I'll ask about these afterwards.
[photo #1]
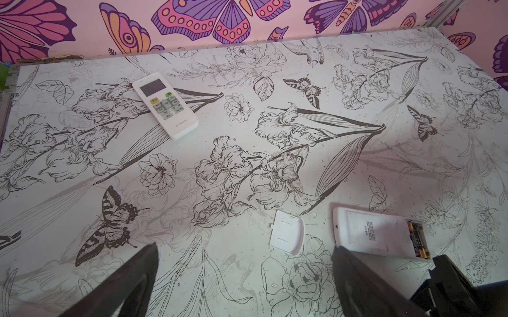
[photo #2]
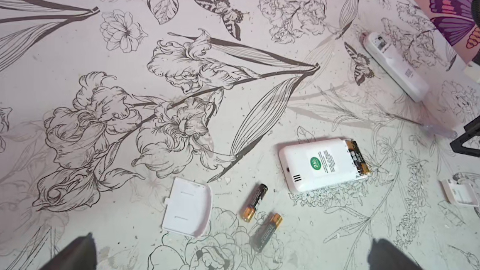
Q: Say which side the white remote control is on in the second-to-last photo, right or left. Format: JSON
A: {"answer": "left"}
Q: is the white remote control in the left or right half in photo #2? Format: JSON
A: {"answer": "right"}
